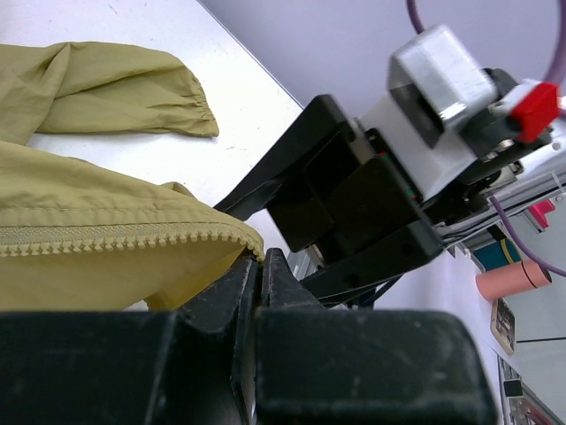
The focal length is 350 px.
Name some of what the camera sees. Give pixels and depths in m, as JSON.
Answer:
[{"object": "gathered cuff", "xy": [190, 106], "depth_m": 0.440}]

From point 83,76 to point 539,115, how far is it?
14.62 inches

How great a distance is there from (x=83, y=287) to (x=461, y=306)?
749 millimetres

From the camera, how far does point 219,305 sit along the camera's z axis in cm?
8.7

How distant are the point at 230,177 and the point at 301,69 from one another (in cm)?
33.8

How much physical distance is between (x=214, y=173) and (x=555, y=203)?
1427 mm

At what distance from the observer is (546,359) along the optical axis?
2.033m

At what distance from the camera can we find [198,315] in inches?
3.10

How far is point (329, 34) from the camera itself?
2.015 ft

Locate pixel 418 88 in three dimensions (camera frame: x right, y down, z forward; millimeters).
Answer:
(58, -52, 141)

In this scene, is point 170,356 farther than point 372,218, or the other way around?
point 372,218

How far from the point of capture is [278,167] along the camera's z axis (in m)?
0.195

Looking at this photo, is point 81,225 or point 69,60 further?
point 69,60

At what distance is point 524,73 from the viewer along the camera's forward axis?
564 millimetres

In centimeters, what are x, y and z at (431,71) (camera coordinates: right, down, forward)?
(6.2, -5.8, 13.8)

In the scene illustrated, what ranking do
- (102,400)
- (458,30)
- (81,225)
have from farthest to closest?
(458,30), (81,225), (102,400)

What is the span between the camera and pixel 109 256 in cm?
13.8

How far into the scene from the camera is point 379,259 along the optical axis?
172 mm
